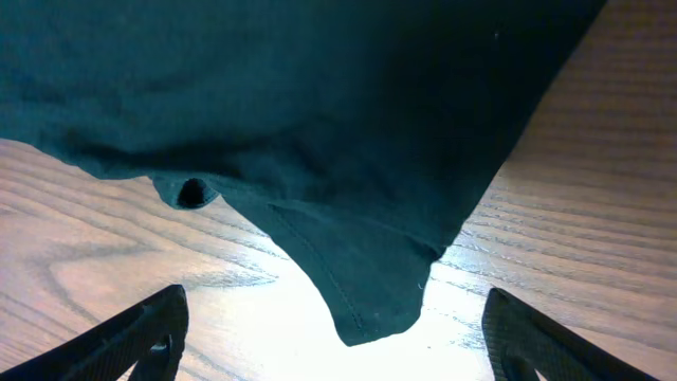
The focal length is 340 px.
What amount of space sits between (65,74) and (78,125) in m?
0.028

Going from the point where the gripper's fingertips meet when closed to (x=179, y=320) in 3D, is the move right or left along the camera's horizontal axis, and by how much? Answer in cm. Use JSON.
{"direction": "left", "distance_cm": 4.2}

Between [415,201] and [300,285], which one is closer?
[415,201]

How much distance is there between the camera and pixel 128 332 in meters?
0.069

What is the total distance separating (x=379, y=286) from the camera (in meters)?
0.144

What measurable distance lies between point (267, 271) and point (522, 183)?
12.5 centimetres

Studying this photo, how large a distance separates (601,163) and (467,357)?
3.88 inches

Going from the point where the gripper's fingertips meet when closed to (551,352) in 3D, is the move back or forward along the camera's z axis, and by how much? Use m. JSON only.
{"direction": "back", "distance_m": 0.028}

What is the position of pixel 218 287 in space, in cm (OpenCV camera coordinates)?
(-6.5, 5.5, 19.0)

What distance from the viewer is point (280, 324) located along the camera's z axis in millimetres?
182

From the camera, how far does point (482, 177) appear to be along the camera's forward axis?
0.434 ft

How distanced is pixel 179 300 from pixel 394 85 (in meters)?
0.106

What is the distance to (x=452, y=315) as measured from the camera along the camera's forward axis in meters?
0.153

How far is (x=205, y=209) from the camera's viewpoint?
0.181 meters

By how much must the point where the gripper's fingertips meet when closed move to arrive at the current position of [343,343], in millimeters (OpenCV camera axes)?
(4, 43, 78)

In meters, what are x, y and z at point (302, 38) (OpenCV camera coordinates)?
(-0.014, -0.063, 0.143)

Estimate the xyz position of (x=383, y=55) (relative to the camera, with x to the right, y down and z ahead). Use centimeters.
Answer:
(1.9, -5.3, 13.5)

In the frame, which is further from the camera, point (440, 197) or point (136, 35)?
point (136, 35)

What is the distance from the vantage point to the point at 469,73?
128 mm

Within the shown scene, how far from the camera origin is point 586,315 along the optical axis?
0.136 metres

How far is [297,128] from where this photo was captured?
149 millimetres

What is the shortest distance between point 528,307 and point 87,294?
25.9 cm

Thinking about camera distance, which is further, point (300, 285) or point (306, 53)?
point (300, 285)

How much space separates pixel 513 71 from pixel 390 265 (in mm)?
86

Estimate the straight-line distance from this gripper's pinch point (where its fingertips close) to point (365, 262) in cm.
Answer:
4.9
